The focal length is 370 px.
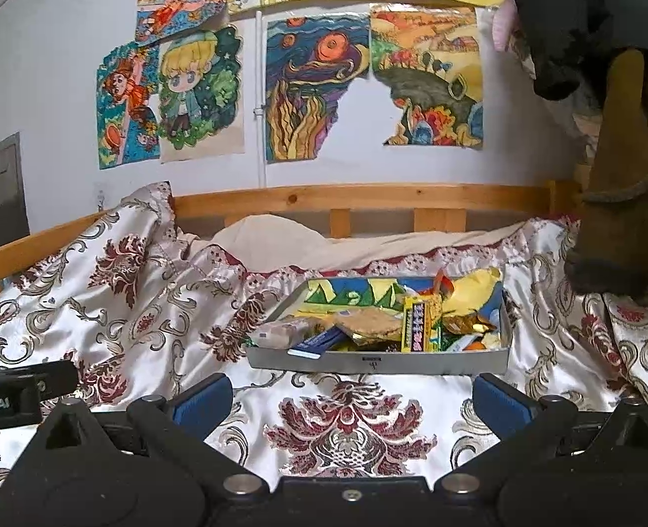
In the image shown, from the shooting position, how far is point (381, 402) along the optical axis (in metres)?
0.38

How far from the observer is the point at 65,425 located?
0.228ft

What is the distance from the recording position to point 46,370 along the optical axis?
15.3cm

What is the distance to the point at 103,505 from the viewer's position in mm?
42

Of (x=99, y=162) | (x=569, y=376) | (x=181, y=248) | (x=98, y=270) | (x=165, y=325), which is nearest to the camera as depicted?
(x=569, y=376)

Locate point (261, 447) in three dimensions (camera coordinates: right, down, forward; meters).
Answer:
(-0.066, 0.186, 0.343)

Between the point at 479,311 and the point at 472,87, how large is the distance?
554 mm

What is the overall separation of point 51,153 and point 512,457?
56.91 inches

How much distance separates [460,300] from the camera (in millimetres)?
591

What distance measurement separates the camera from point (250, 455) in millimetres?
334

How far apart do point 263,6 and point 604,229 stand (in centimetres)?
89.1

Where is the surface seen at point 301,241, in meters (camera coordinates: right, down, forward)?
(-0.049, -0.048, 0.813)

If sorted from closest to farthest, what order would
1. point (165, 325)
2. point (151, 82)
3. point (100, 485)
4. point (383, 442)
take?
point (100, 485), point (383, 442), point (165, 325), point (151, 82)

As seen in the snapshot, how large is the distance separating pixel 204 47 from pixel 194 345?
0.77m

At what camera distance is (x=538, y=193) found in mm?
744

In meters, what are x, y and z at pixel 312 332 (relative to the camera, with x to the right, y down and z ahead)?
(-0.017, 0.098, 0.527)

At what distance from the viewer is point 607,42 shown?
330 millimetres

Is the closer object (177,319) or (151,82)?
(177,319)

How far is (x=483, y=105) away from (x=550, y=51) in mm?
388

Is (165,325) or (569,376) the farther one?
(165,325)

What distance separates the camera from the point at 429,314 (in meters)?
0.47

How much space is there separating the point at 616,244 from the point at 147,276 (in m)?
0.80

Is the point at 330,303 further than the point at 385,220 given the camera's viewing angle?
No
